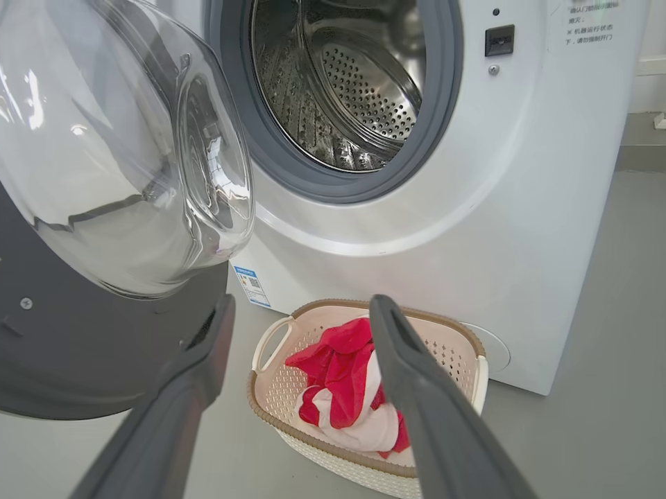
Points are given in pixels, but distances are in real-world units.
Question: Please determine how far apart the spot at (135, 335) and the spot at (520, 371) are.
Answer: 18.6 in

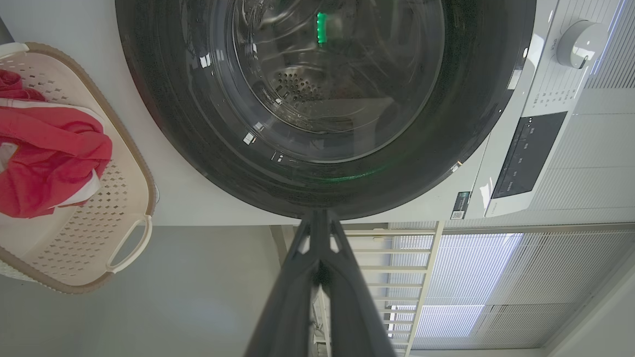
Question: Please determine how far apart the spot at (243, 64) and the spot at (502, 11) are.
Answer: 12.6 in

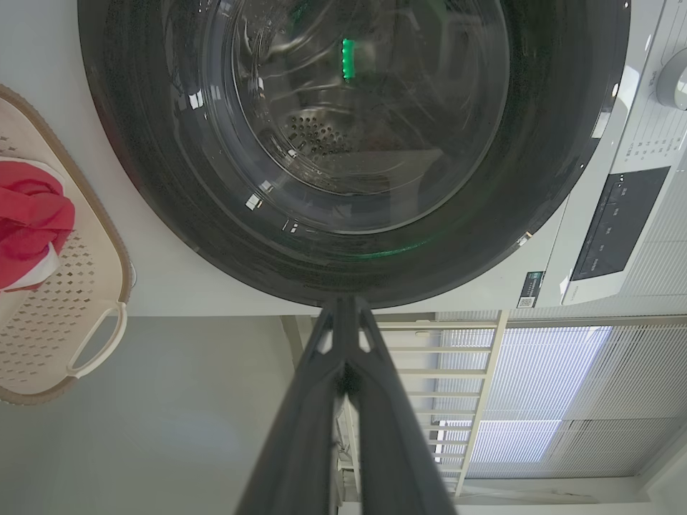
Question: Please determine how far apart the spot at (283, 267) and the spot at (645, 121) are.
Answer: 16.7 in

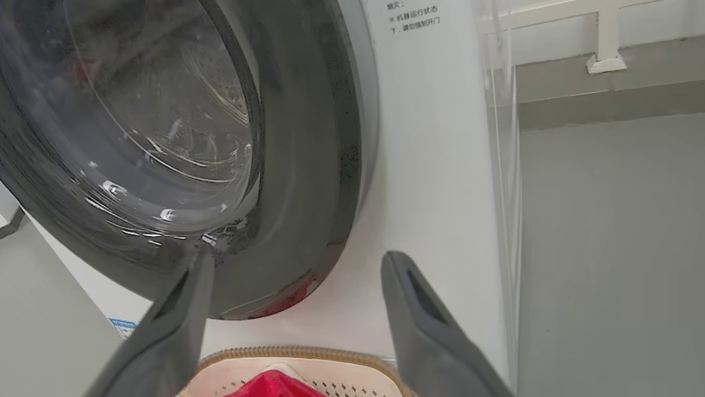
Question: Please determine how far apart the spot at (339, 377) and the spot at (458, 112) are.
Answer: 12.6 in

